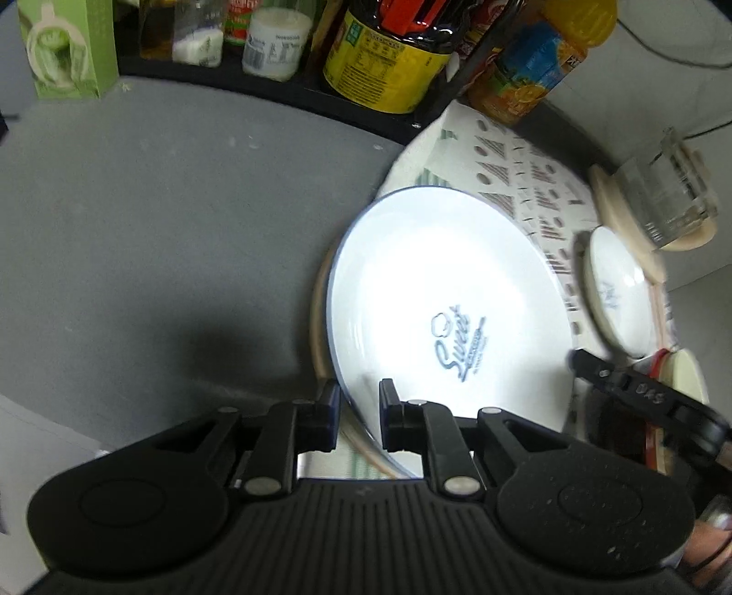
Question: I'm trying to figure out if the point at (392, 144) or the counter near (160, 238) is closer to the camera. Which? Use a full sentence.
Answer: The nearer to the camera, of the point at (392, 144) and the counter near (160, 238), is the counter near (160, 238).

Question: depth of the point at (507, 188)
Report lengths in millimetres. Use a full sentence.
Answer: Measured from the camera, the point at (507, 188) is 334 mm away.

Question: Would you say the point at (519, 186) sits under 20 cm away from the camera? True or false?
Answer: False

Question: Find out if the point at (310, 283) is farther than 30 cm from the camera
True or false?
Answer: False

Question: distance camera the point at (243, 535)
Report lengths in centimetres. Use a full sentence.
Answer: The z-distance from the camera to the point at (243, 535) is 4.5 cm.

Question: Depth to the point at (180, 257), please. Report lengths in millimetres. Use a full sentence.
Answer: The distance between the lens and the point at (180, 257) is 201 mm.

